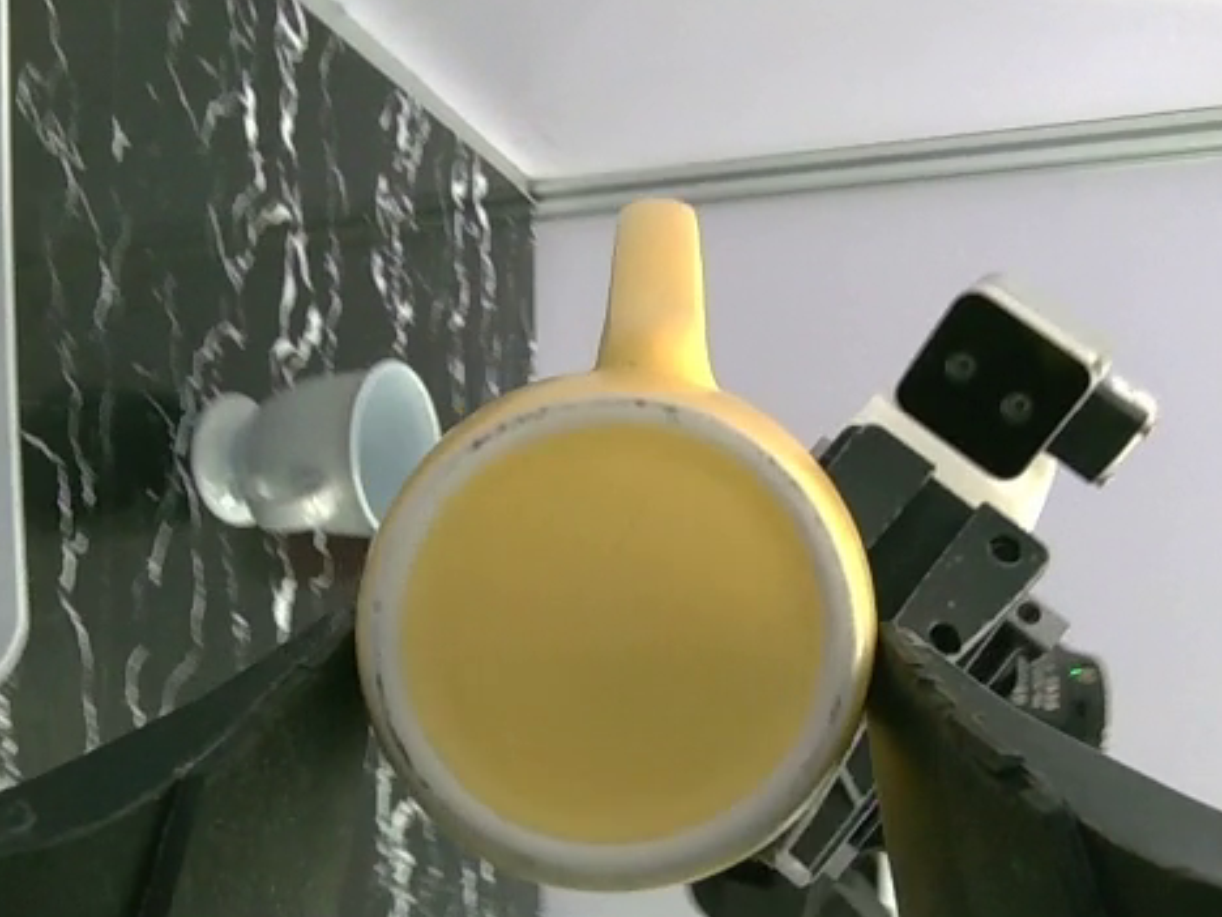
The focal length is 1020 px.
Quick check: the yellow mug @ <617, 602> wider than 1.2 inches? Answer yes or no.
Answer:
Yes.
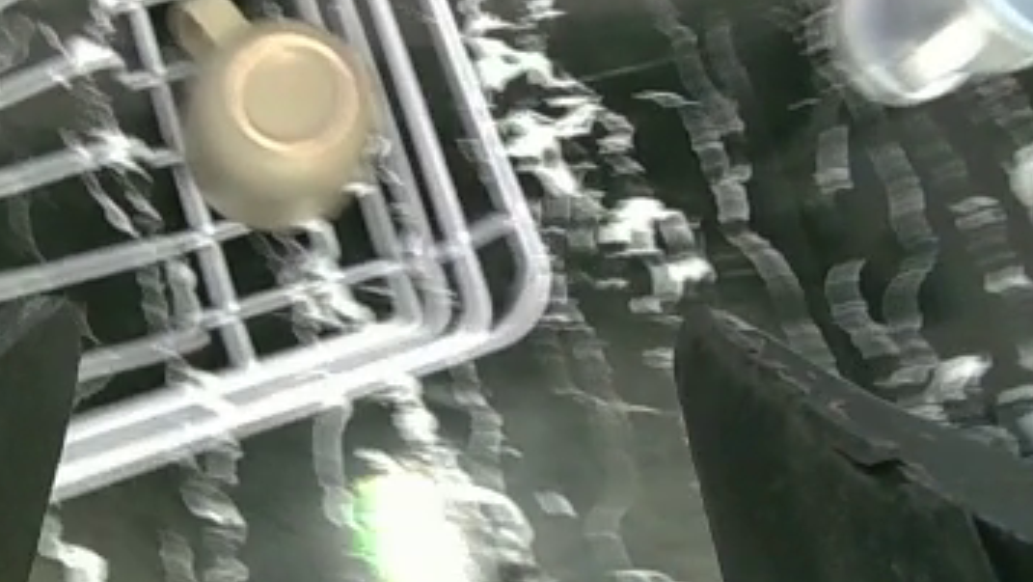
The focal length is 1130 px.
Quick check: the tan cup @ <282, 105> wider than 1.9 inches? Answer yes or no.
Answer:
Yes.
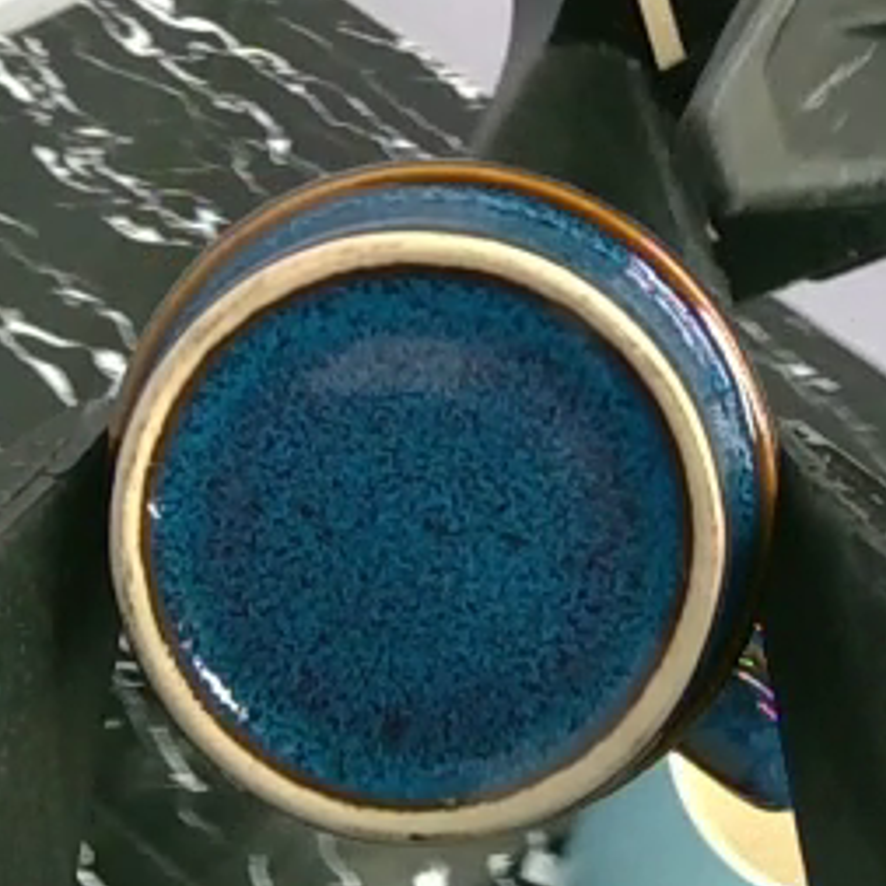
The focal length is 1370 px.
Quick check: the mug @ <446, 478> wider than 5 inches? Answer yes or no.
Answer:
No.
